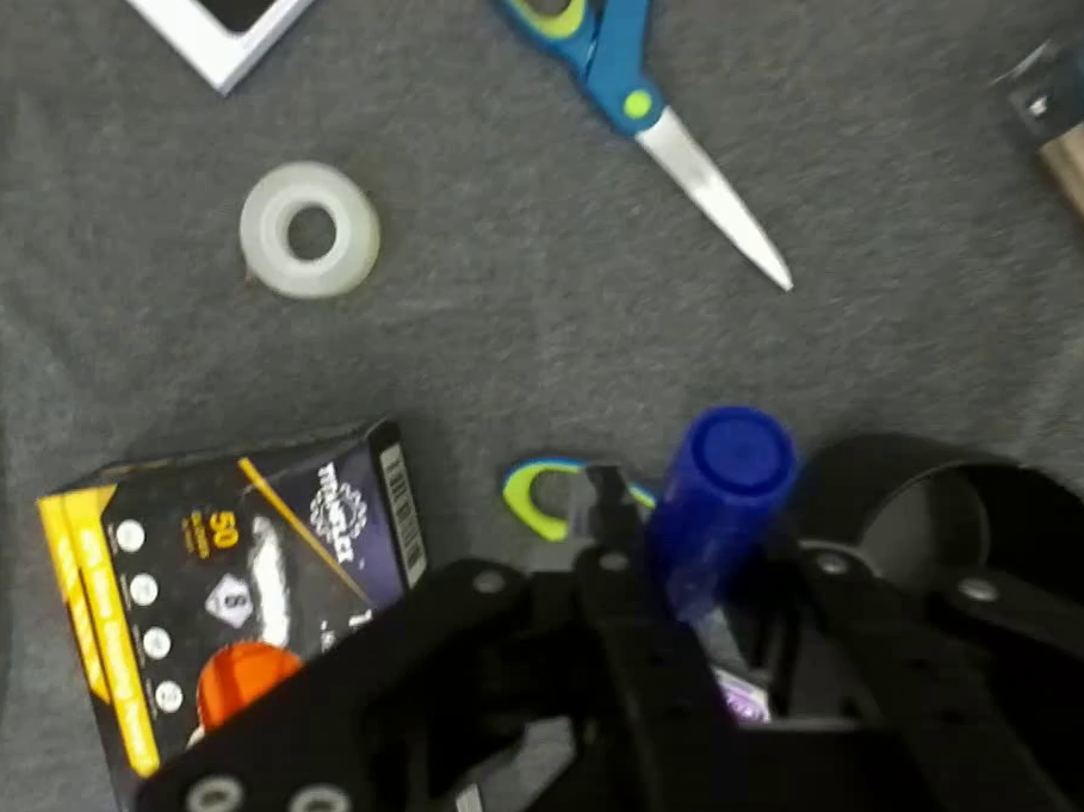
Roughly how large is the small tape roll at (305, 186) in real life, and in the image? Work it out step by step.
True span: about 5.6 cm
Edge pixels: (240, 230), (379, 230)
Apparent span = 379 - 240 = 139 px
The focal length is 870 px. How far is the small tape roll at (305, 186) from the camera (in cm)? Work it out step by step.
Depth = focal length * true span / apparent span = 870 * 5.6 / 139 = 35.1 cm
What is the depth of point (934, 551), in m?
0.352
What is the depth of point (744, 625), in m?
0.152
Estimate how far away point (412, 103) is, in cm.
36.2
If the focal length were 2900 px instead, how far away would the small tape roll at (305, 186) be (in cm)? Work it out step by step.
Depth = focal length * true span / apparent span = 2900 * 5.6 / 139 = 116.8 cm
